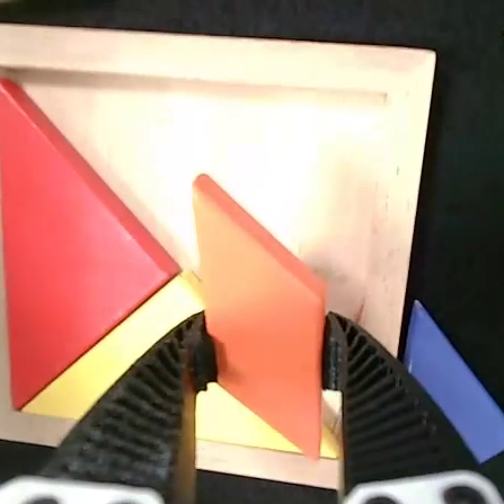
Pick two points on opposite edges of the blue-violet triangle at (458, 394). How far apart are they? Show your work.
Actual size ≈ 4.6 cm
Edge pixels: (409, 330), (501, 451)
Size in pixels = sqrt((501 - 409)^2 + (451 - 330)^2) = 152 px
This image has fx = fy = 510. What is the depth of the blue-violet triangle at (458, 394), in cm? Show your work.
Depth = focal length * actual size / size in pixels = 510 * 4.6 / 152 = 15.4 cm
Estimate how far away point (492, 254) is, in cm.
14.0
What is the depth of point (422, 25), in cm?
13.0
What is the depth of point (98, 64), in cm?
14.0
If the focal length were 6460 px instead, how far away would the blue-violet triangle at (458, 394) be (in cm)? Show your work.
Depth = focal length * actual size / size in pixels = 6460 * 4.6 / 152 = 195.5 cm
